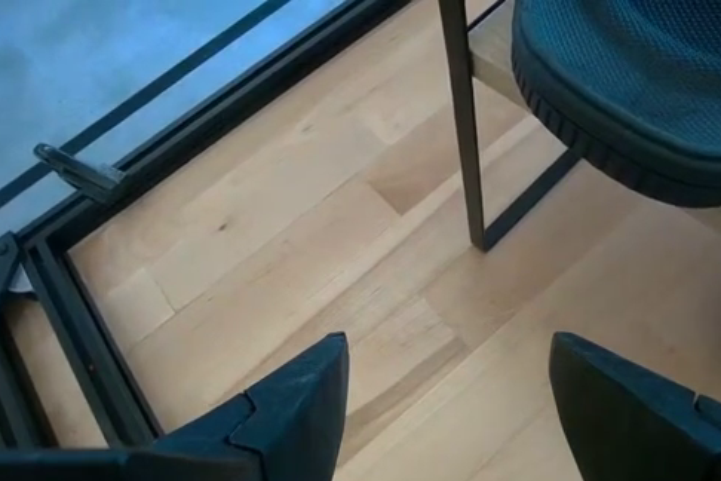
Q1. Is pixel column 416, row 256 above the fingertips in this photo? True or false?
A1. true

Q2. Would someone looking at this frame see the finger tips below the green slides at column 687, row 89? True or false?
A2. true

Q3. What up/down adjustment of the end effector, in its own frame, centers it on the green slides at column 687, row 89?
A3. up by 0.057 meters

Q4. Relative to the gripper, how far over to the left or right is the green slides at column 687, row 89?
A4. right by 0.059 meters

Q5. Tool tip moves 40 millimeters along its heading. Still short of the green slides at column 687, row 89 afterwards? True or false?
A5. false

